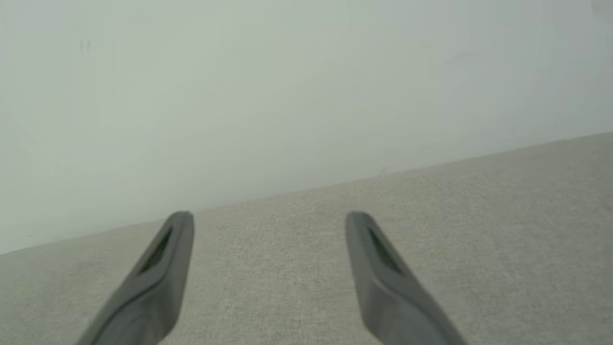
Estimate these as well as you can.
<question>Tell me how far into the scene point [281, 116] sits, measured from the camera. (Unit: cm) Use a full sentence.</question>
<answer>From the viewpoint of this photo, point [281, 116] is 62.5 centimetres away.</answer>
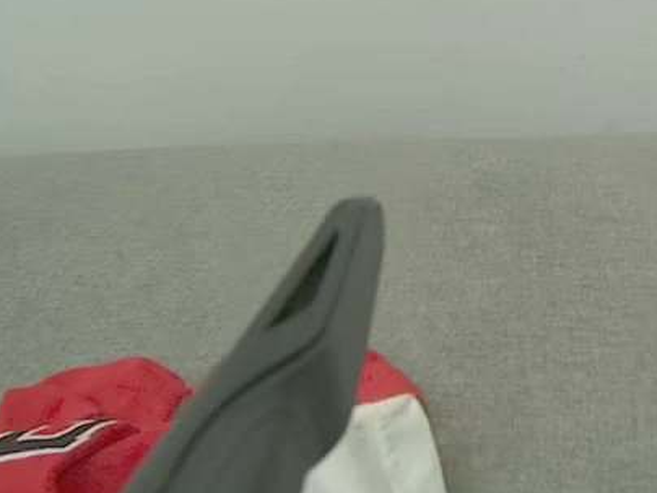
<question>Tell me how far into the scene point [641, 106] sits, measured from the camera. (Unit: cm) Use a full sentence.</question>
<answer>From the viewpoint of this photo, point [641, 106] is 62.9 centimetres away.</answer>
